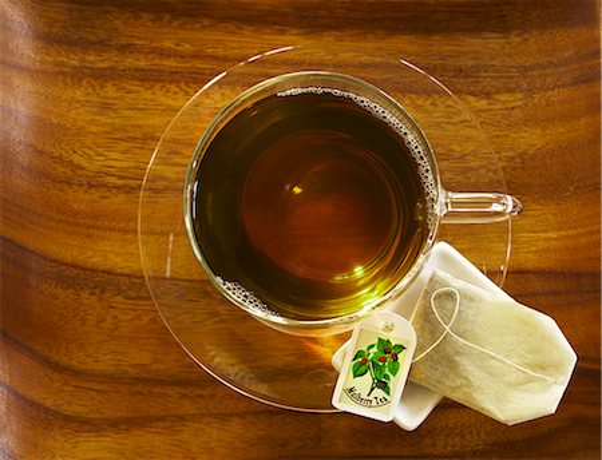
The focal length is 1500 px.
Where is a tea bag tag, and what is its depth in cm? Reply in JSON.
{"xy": [376, 367], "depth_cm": 53.7}
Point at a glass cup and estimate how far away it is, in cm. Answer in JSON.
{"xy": [422, 167], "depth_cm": 53.8}
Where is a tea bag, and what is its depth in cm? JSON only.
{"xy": [488, 352], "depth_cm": 54.6}
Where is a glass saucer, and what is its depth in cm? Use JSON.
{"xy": [226, 322], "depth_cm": 56.2}
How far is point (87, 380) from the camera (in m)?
0.581
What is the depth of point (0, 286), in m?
0.587
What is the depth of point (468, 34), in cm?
58.6
